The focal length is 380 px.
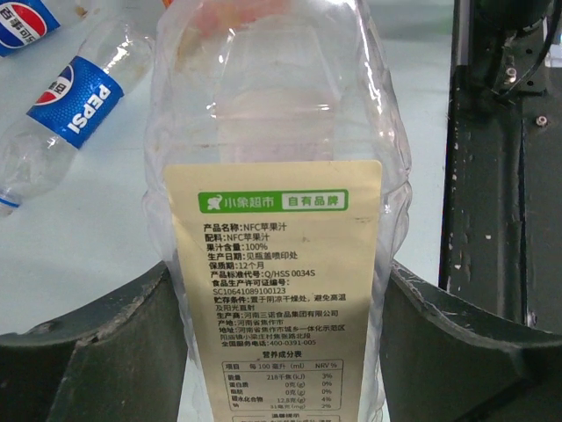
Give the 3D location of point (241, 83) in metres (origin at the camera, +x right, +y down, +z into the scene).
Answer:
(-0.010, -0.032, 0.095)

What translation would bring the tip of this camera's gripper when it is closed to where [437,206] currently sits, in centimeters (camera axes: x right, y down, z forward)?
(13.9, -2.2, 18.5)

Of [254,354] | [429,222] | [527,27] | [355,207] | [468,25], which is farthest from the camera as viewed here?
[468,25]

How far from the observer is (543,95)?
35.7cm

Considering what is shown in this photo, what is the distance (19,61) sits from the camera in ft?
1.520

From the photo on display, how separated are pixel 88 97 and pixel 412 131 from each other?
0.317 m

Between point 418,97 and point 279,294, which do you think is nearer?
point 279,294

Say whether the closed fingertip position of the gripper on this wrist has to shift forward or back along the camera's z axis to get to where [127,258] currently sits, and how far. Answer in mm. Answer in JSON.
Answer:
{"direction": "forward", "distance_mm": 202}

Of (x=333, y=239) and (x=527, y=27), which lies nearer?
(x=333, y=239)

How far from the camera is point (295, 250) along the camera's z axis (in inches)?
3.82

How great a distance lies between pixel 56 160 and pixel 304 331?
1.180 ft

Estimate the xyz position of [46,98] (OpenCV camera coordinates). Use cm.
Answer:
(-22.4, -10.8, 36.5)

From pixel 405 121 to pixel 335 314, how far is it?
309mm

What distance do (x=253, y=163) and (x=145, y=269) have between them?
11.44 inches

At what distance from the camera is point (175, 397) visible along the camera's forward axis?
0.107m

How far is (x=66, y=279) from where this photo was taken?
0.351 meters

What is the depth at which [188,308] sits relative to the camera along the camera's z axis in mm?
108

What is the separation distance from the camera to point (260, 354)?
0.368 feet

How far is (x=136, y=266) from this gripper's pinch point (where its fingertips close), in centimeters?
24.1

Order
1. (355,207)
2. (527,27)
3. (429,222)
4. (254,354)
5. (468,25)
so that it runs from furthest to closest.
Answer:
(468,25), (527,27), (429,222), (254,354), (355,207)

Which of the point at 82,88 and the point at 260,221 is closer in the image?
the point at 260,221

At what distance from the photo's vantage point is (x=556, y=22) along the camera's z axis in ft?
1.233

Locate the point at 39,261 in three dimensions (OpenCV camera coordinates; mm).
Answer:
(-229, 48, 361)

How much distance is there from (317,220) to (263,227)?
13 millimetres

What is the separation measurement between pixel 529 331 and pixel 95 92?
0.404 metres

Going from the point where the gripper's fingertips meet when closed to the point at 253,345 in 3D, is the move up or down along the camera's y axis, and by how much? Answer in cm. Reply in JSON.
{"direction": "down", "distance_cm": 2.1}

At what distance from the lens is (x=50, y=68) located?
0.453m
